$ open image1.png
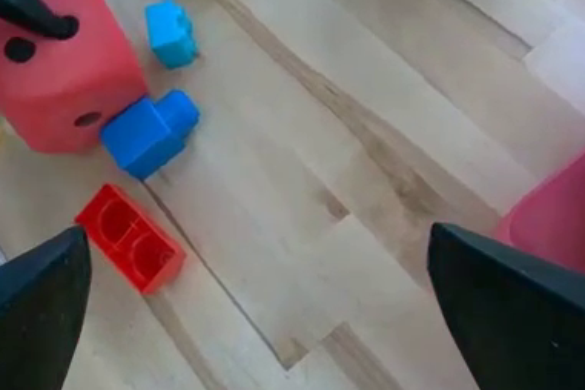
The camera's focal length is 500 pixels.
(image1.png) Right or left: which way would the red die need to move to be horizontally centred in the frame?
right
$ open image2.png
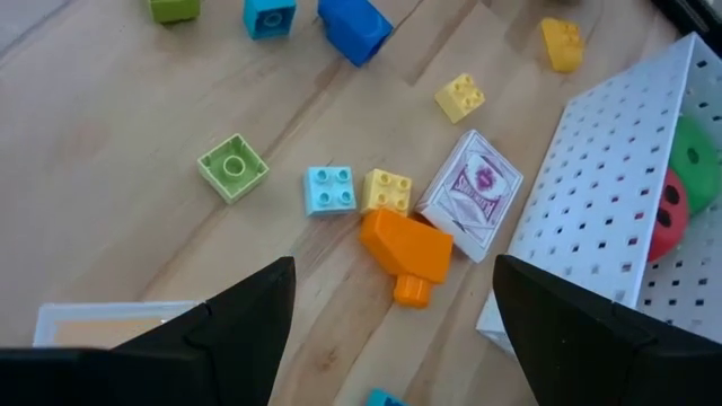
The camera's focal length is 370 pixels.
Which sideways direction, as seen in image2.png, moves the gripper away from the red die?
left
